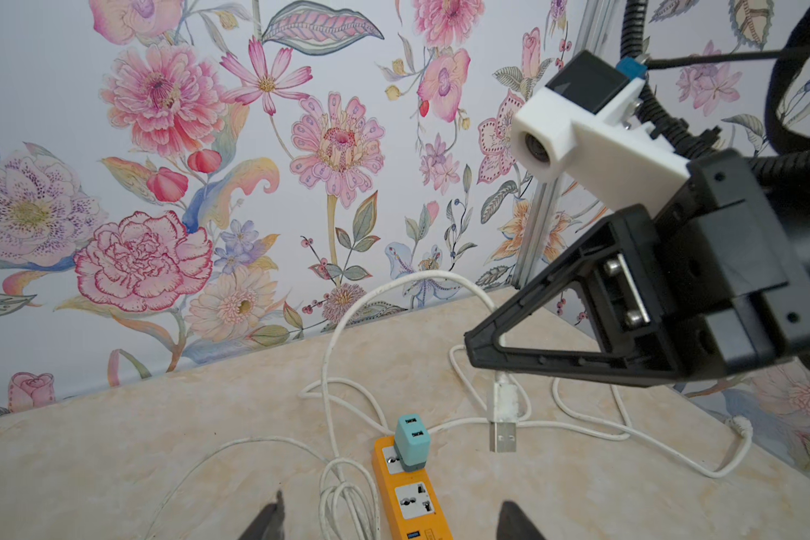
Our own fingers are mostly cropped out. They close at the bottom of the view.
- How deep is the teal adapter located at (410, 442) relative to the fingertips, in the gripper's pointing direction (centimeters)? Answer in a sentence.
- Only counting the approach direction, the teal adapter located at (410, 442) is forward of the fingertip plane by 22.5 centimeters.
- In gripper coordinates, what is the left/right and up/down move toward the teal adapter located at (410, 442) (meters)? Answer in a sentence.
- To center the teal adapter located at (410, 442) on the tool axis, the gripper moves 0.019 meters to the right and 0.195 meters down.
